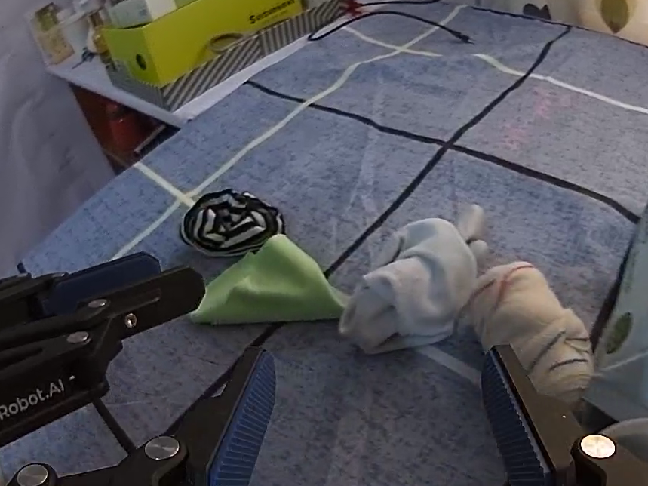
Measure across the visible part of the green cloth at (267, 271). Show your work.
True size ≈ 4.9 cm
Edges: (266, 242), (269, 322)
Size in the image = √((269 − 266)² + (322 − 242)²) = 80 px
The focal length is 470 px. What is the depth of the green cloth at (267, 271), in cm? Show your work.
Distance = focal length × true size / size in the image = 470 × 4.9 / 80 = 28.8 cm
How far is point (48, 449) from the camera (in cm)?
22.3
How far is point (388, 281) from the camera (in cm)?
22.9
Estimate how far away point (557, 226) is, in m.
0.296
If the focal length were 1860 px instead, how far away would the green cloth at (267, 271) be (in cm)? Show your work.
Distance = focal length × true size / size in the image = 1860 × 4.9 / 80 = 113.9 cm
